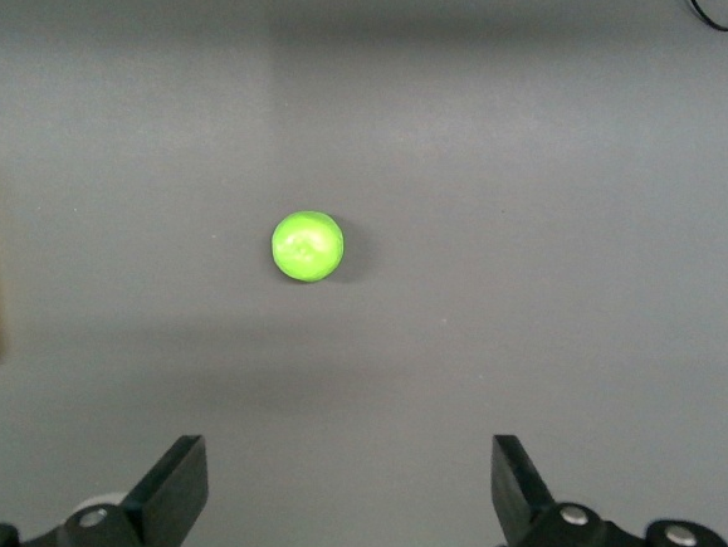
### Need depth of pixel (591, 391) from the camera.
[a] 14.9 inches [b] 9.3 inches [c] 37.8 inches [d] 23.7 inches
d

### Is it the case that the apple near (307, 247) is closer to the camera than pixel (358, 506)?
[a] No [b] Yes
b

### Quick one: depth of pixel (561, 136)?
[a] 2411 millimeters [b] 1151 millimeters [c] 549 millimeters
c

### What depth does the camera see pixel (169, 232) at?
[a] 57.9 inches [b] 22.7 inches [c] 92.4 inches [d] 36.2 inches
b

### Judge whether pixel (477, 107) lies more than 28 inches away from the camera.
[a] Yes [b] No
b

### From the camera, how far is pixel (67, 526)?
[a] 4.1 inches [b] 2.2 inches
a

